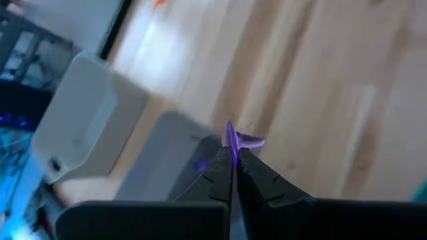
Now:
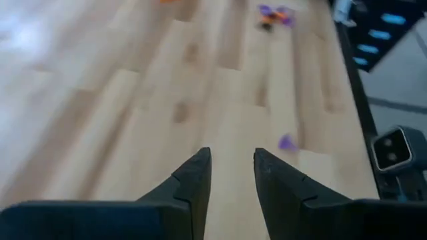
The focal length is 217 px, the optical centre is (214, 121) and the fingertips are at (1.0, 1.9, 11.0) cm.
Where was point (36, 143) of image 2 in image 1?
[237, 46]
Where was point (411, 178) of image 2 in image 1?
out of view
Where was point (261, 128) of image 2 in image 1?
out of view
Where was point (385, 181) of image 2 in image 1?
out of view
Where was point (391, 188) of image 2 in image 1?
out of view
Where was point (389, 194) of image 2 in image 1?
out of view
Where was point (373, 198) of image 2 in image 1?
out of view
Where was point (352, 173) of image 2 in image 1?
out of view
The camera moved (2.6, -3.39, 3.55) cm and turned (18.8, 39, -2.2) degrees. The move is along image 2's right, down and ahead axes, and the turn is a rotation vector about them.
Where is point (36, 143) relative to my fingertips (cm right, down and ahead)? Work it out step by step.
In image 1: (237, 46)
Lens distortion: too large to triangulate
Depth ≈ 24.1 cm
Right of the camera ≈ -20.1 cm
Down from the camera ≈ 2.5 cm
From the fingertips = (right, down, depth) - fingertips = (-20.1, 2.5, 24.1) - (1.0, 1.9, 11.0) = (-21.1, 0.6, 13.1) cm
Would closing now pinch that exact spot? no
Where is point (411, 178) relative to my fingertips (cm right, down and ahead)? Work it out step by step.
In image 1: out of view, so can't triangulate
Depth ≈ 22.4 cm
Right of the camera ≈ 20.6 cm
Down from the camera ≈ 5.9 cm
From the fingertips = (right, down, depth) - fingertips = (20.6, 5.9, 22.4) - (1.0, 1.9, 11.0) = (19.6, 4.0, 11.4) cm
Would closing now pinch that exact spot? no
